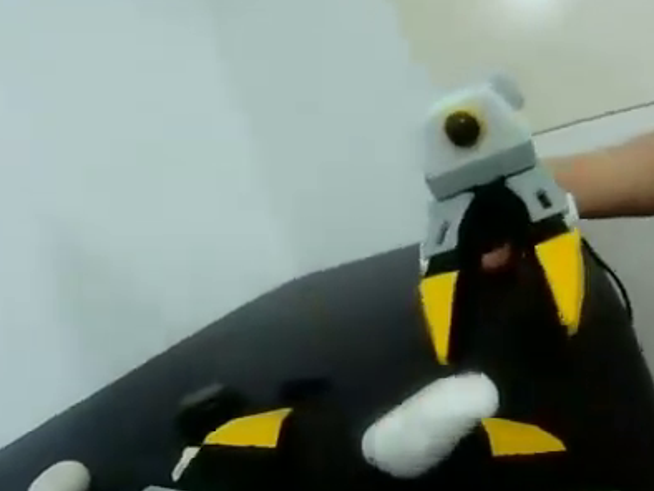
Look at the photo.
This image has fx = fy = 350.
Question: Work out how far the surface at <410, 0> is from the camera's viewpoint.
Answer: Roughly 624mm.

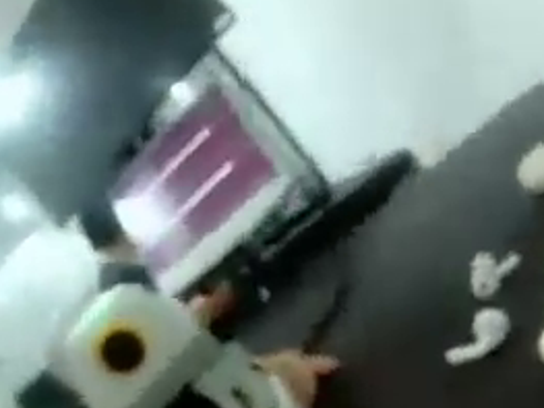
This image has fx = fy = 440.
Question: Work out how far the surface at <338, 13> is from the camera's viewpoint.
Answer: Roughly 1106mm.

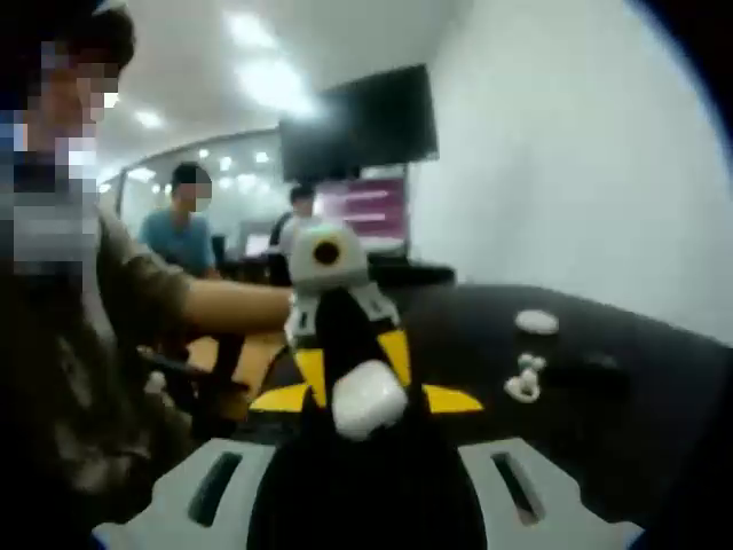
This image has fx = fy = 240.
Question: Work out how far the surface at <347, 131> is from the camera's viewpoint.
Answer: Roughly 726mm.

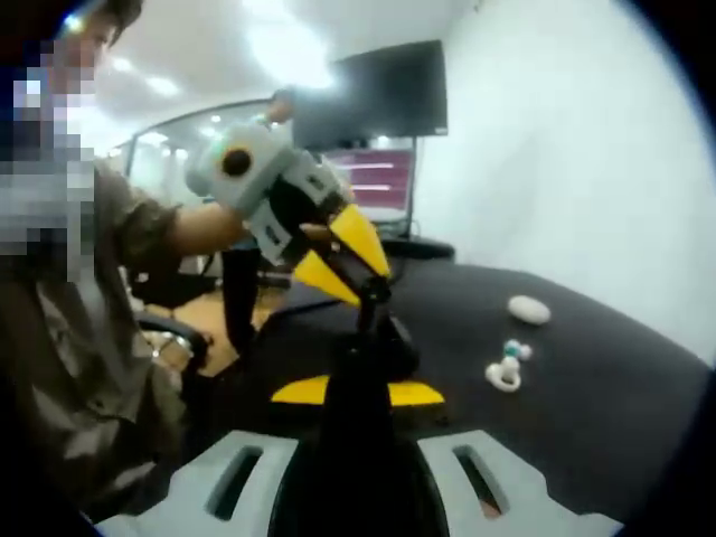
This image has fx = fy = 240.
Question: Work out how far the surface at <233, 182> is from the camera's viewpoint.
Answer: Roughly 160mm.

